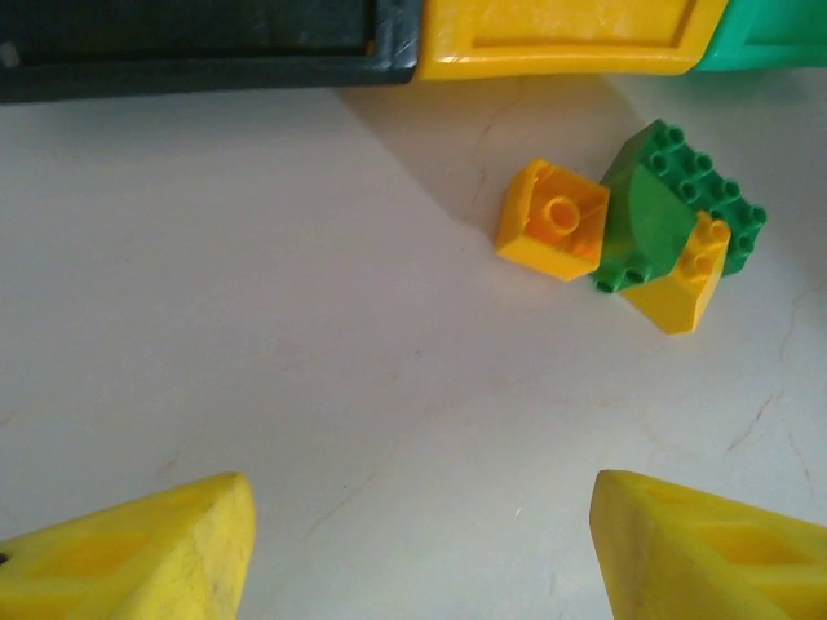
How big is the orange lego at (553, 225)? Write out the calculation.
Actual size ≈ 3.6 cm
Endpoints: (537, 270), (573, 173)
Size in pixels = √((573 - 537)² + (270 - 173)²) = 103 px
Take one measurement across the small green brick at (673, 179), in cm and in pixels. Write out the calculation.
Actual size ≈ 6.4 cm
Endpoints: (625, 143), (755, 241)
Size in pixels = √((755 - 625)² + (241 - 143)²) = 163 px
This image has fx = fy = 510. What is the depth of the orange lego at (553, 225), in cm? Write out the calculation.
Distance from the camera = focal length · actual size / size in pixels = 510 · 3.6 / 103 = 17.8 cm
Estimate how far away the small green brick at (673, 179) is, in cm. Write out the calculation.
Distance from the camera = focal length · actual size / size in pixels = 510 · 6.4 / 163 = 20.0 cm
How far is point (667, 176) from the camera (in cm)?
19.7
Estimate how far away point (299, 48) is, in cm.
14.3
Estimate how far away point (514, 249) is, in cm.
17.8
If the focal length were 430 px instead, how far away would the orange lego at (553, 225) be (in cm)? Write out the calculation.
Distance from the camera = focal length · actual size / size in pixels = 430 · 3.6 / 103 = 15.0 cm
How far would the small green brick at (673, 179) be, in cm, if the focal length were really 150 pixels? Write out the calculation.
Distance from the camera = focal length · actual size / size in pixels = 150 · 6.4 / 163 = 5.9 cm
